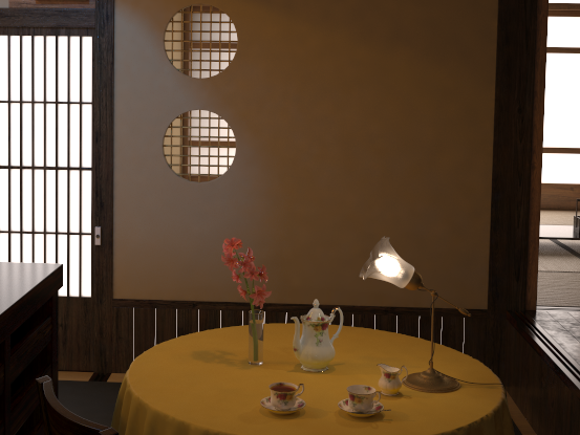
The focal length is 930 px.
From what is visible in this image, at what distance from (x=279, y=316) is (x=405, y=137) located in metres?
1.24

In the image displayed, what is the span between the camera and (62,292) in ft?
23.5

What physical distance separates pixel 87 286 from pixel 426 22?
3450 mm

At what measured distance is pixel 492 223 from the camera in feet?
17.4

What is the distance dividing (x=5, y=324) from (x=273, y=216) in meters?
2.50

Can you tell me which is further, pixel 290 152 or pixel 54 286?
pixel 290 152

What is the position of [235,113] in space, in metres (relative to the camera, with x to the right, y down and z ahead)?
(-0.31, -0.59, 5.23)

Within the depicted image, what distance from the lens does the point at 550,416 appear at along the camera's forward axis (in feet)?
14.8

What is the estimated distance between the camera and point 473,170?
5.28 m

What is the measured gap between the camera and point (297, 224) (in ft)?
17.5

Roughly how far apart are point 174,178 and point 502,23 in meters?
2.03

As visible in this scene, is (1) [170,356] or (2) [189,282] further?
(2) [189,282]

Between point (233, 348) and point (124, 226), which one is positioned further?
point (124, 226)

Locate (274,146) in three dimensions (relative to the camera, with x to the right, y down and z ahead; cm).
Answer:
(-9, -40, 526)

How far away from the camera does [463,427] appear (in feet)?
9.49

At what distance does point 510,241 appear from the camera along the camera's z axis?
533 centimetres

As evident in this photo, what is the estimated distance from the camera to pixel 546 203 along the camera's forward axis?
9.57m

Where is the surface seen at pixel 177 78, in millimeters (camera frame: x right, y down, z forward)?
(-636, -790, 5203)

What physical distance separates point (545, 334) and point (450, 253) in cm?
72

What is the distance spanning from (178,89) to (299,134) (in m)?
0.73

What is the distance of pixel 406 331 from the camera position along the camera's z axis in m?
5.41
